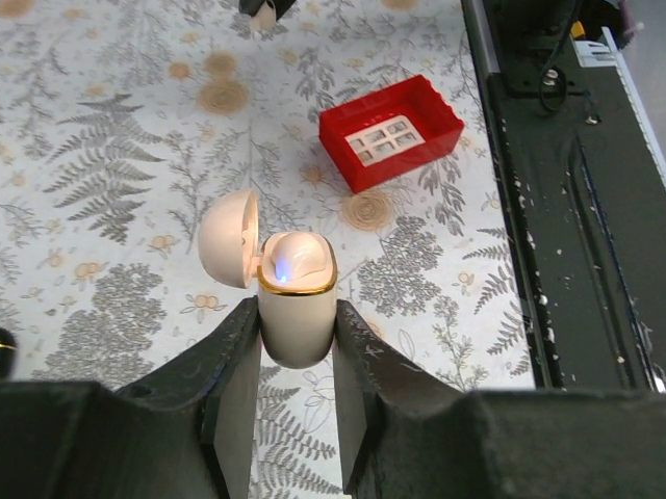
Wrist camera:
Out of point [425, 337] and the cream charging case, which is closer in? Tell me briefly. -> The cream charging case, I think.
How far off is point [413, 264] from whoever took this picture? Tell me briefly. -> 34.1 centimetres, roughly.
